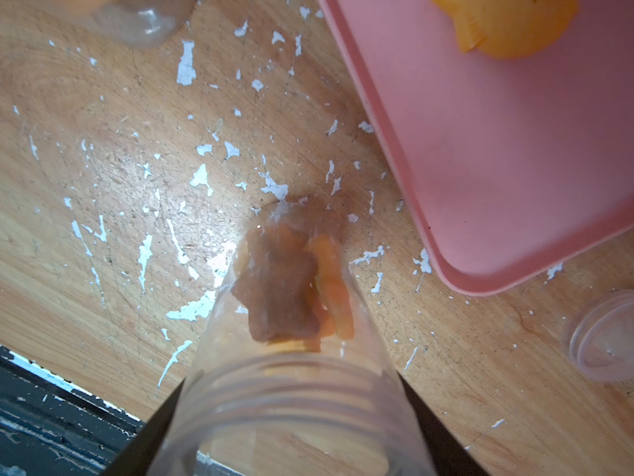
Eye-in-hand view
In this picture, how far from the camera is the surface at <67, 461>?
Around 0.216 m

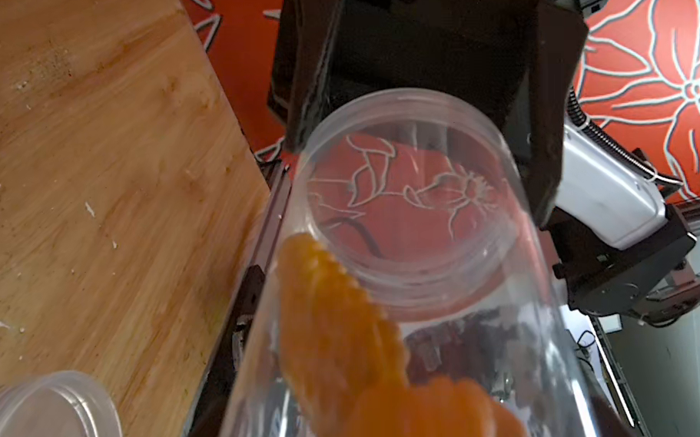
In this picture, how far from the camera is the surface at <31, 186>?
Around 0.370 m

